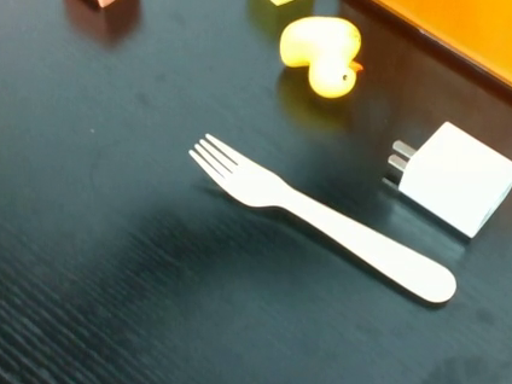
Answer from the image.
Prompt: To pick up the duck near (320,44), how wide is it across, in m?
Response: Around 0.046 metres.

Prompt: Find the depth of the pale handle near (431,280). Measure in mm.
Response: Around 395 millimetres.

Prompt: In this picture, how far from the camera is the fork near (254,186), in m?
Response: Around 0.408 metres.

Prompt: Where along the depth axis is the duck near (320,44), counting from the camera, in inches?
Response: Around 17.6 inches.

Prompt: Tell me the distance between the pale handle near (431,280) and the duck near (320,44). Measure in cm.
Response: Around 16.3 centimetres.

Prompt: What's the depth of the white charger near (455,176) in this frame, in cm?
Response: Around 40.8 centimetres.

